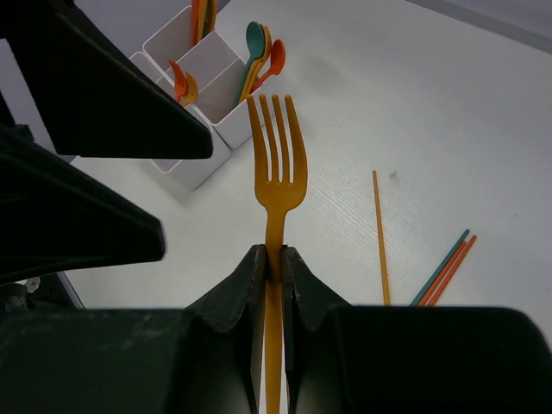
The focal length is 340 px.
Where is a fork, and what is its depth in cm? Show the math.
Position in the image: (181, 84)
Opposite edges: (177, 63), (182, 96)
Size in the image = sqrt((182 - 177)^2 + (96 - 63)^2) = 33 px
True size ≈ 4.2 cm
Distance from the camera = focal length * true size / size in the image = 340 * 4.2 / 33 = 43.3 cm
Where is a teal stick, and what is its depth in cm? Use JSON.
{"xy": [464, 235], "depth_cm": 38.9}
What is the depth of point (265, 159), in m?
0.14
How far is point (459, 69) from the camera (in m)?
0.47
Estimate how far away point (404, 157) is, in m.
0.45
